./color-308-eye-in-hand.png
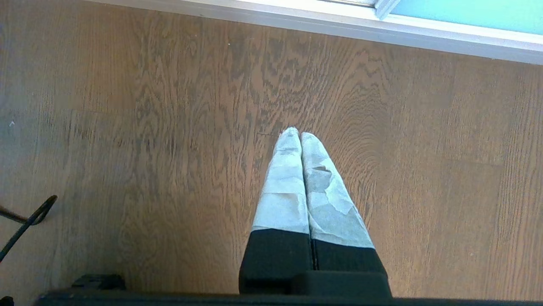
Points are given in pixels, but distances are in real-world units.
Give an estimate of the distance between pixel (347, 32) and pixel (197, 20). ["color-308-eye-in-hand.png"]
~12.1 in
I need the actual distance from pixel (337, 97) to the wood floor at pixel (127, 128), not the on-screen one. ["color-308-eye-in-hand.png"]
I get 17.4 in.
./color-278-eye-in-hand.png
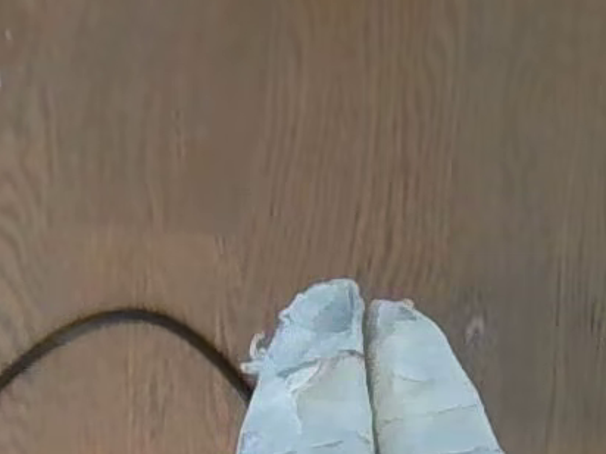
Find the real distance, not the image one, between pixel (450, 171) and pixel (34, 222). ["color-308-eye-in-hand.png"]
Around 35.3 in, point to point.
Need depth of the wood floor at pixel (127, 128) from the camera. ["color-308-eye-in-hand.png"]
Depth: 22.3 in.
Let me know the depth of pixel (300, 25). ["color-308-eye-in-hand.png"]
Roughly 21.6 in.
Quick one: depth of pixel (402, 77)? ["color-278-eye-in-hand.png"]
25.9 in from the camera.
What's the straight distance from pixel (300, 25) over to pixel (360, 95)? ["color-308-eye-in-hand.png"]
Somewhere around 7.5 in.
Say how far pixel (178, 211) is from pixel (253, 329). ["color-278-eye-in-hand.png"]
Around 3.8 in, point to point.
